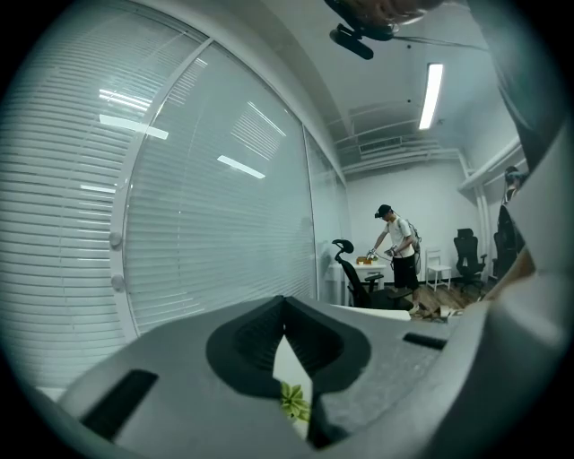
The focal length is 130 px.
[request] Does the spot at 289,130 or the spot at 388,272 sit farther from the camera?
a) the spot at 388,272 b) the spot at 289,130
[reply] a
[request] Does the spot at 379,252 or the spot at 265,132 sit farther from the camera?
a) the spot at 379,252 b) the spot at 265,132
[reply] a
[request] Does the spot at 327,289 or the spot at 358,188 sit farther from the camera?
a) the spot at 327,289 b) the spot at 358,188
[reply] b
